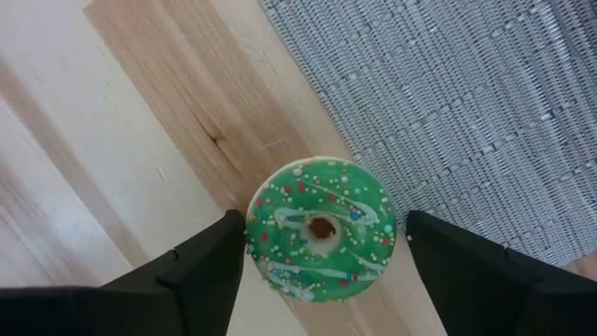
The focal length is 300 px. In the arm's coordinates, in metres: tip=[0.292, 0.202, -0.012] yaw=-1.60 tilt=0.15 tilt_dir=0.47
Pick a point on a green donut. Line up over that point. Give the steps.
Green donut: pixel (322, 229)
Going straight down, the gripper lands at: (329, 221)
Offset right in the image ≈ -0.002 m
Offset up in the image ≈ 0.002 m
Image right, in the arm's axes = (cos(yaw), sin(yaw)) = (cos(-1.60), sin(-1.60)) = (-0.029, -1.000)
Image up, in the arm's axes = (-sin(yaw), cos(yaw)) = (1.000, -0.029)
Move = offset right × image right + offset up × image up = -0.002 × (-0.029, -1.000) + 0.002 × (1.000, -0.029) = (0.002, 0.002) m
Goal = tip + move = (0.292, 0.202) + (0.002, 0.002) = (0.294, 0.204) m
Distance to move = √(0.002² + 0.002²) = 0.003 m
Lined up already (within 0.02 m)? 0.003 < 0.02, so yes
